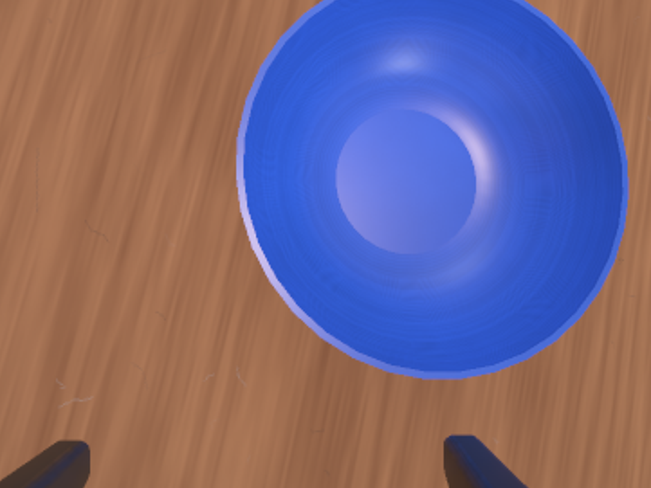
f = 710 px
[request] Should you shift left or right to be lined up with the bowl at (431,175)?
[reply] Right
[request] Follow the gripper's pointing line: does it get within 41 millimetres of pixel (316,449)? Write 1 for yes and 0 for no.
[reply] 0
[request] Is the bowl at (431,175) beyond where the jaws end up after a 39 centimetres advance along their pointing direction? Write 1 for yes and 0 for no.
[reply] 0
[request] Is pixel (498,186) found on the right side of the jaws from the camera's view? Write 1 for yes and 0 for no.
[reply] 1
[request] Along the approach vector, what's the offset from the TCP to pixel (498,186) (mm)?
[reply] Around 235 millimetres
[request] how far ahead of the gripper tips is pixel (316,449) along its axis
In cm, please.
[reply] Around 19.6 centimetres
